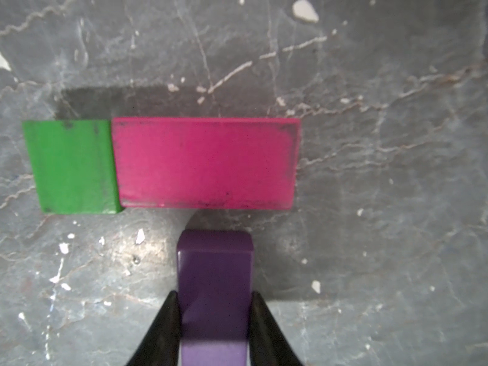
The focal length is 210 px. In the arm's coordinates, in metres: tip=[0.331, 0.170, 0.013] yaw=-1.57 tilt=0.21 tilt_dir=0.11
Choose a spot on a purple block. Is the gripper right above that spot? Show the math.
Purple block: pixel (214, 262)
Spot straight below the gripper: (219, 300)
Gap right in the picture ≈ -0.002 m
Gap up in the picture ≈ 0.026 m
Picture right, in the arm's axes = (cos(yaw), sin(yaw)) = (cos(-1.57), sin(-1.57)) = (0.001, -1.000)
Picture up, in the arm's axes = (-sin(yaw), cos(yaw)) = (1.000, 0.001)
Move = gap right × picture right + gap up × picture up = -0.002 × (0.001, -1.000) + 0.026 × (1.000, 0.001) = (0.026, 0.002) m
New position = tip + move = (0.331, 0.170) + (0.026, 0.002) = (0.357, 0.172) m
Distance to move = √(0.026² + 0.002²) = 0.026 m
Lined up (within 0.02 m)? 0.026 ≥ 0.02, so no
